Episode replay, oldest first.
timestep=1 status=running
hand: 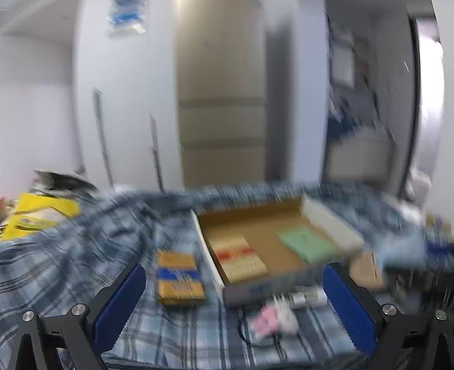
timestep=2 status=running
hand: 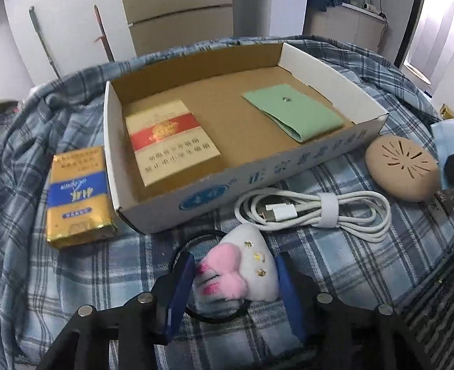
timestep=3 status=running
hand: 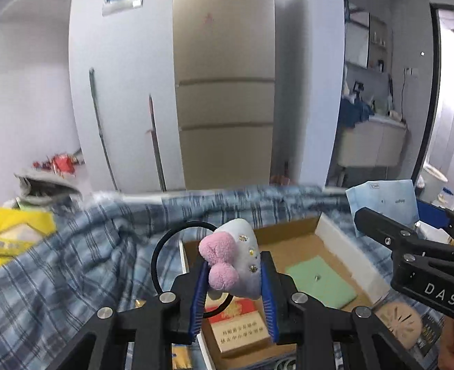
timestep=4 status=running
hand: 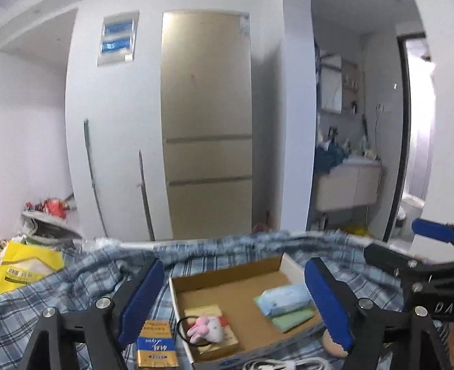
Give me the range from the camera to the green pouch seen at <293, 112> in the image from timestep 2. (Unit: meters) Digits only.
0.20
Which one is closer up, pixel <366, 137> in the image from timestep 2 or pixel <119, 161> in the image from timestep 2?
pixel <119, 161> in the image from timestep 2
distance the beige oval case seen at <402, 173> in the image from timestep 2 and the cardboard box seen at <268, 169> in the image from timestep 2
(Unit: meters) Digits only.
0.12
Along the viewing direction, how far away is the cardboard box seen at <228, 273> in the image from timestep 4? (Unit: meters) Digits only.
0.39
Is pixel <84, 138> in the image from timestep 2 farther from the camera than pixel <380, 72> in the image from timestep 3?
nope
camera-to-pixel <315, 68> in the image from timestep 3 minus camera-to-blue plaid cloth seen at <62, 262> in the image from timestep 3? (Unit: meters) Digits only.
0.82
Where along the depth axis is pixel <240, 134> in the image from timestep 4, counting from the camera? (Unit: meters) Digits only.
1.23
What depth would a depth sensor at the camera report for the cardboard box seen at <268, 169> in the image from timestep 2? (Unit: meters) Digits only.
0.13
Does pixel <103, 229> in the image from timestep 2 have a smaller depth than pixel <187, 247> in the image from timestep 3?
yep
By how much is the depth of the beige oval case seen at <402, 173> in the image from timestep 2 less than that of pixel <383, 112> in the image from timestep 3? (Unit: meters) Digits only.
1.42
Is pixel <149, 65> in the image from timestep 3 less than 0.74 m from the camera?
nope
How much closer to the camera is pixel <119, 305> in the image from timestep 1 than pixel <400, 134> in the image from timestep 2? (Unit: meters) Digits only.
0.13
